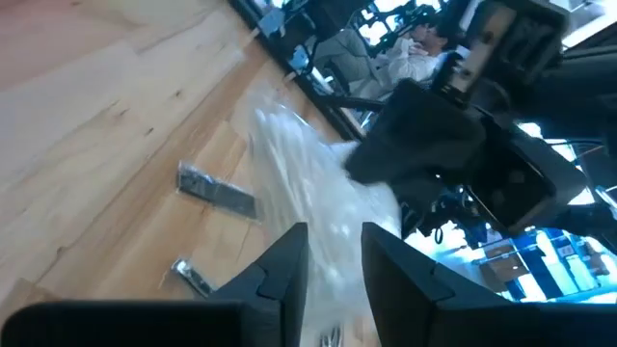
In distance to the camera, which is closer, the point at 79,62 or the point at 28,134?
the point at 28,134

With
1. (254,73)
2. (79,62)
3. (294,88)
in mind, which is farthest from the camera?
(294,88)

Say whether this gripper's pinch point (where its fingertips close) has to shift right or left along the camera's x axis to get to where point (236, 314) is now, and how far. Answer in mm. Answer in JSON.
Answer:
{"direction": "left", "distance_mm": 18}

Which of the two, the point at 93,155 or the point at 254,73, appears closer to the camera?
the point at 93,155

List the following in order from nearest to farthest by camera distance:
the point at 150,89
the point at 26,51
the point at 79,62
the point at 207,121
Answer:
the point at 26,51 → the point at 79,62 → the point at 150,89 → the point at 207,121

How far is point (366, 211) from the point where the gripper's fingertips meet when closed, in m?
0.059

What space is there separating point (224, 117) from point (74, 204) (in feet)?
0.712

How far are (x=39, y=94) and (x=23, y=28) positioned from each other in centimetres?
6.3

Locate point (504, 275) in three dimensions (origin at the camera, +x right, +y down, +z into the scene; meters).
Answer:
(2.521, 1.280, 4.017)

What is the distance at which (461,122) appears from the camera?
172mm

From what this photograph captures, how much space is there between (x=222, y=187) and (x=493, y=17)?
27.7 cm

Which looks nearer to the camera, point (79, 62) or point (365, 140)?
point (365, 140)

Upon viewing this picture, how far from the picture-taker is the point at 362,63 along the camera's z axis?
218.0cm

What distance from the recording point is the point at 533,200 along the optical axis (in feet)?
0.603

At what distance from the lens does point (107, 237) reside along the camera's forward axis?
221mm

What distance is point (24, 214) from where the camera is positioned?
189mm

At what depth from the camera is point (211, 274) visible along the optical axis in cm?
27.5

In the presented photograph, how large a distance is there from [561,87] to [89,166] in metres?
0.340

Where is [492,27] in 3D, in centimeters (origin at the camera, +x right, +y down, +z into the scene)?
(9.3, -7.6, 15.8)

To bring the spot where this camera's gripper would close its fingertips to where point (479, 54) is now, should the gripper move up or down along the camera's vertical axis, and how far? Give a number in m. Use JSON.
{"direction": "up", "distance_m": 0.084}

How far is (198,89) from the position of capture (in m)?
0.386

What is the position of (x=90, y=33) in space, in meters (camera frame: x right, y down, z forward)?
(-0.210, -0.136, 0.294)

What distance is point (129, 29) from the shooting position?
339mm

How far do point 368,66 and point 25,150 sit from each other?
2.188 meters

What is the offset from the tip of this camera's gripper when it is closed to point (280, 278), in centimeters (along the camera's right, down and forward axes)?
(-1.6, 0.2, -4.4)

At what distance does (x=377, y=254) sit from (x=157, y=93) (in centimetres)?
32.0

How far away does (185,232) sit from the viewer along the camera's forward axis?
274 mm
